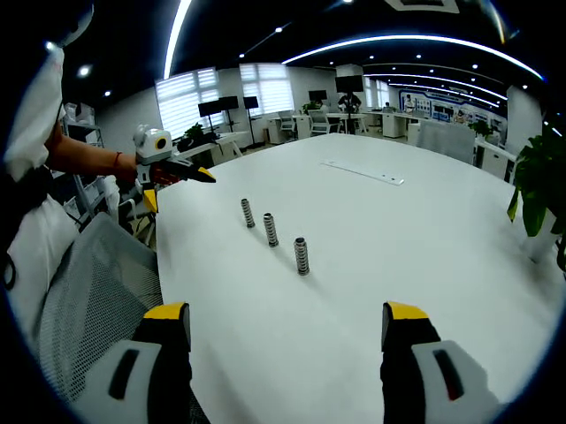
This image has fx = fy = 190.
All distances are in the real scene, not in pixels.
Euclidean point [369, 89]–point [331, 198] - 757.9 cm.
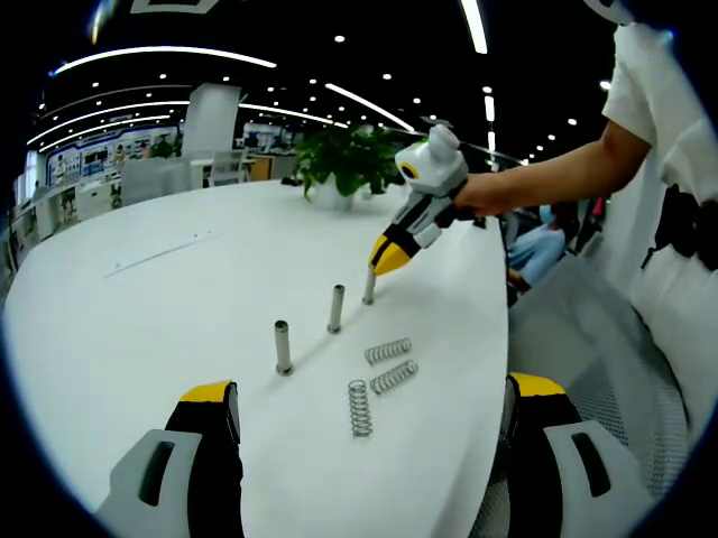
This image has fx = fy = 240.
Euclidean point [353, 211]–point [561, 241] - 93.0 cm.
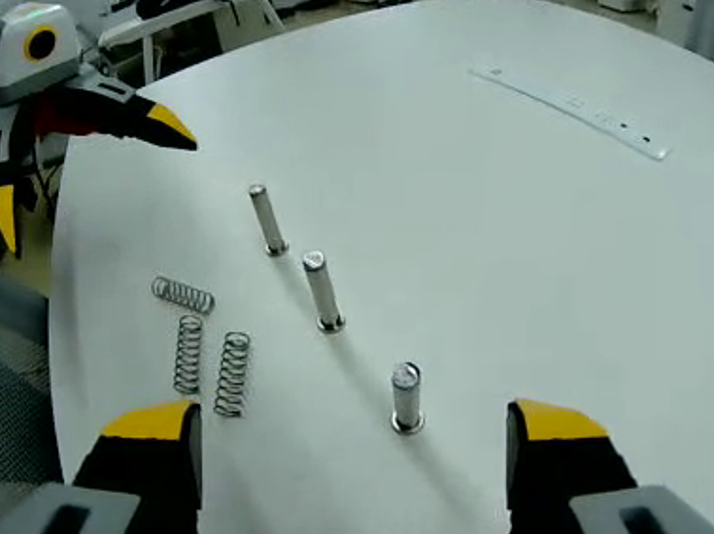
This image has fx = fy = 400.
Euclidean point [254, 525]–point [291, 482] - 3.2 cm.
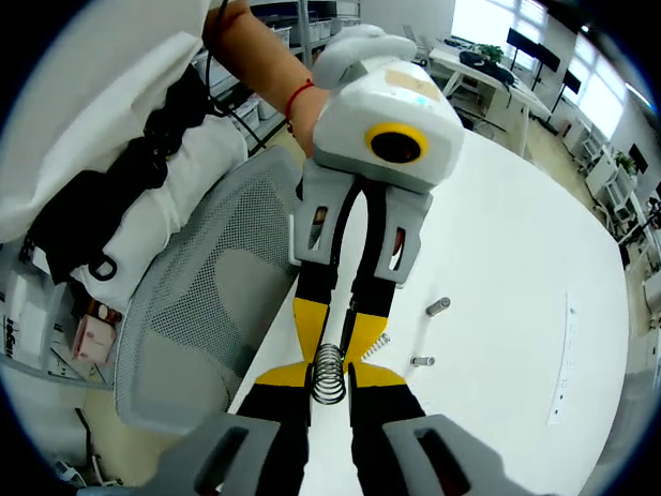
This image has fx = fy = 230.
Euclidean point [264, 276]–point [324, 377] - 27.2 cm.
